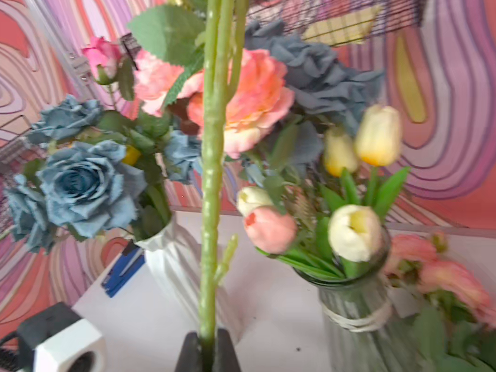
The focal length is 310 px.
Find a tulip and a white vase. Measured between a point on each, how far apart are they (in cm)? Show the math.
Tulip: at (378, 140), depth ≈ 25.2 cm
White vase: at (171, 249), depth ≈ 43.7 cm
Difference across the image ≈ 22.7 cm
Depth difference = 43.7 - 25.2 = 18.5 cm
Straight-line distance = sqrt(difference across the image^2 + depth difference^2) = sqrt(22.7^2 + 18.5^2) = 29.3 cm
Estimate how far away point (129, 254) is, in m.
0.801
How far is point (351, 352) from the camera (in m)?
0.354
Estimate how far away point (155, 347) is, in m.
0.585
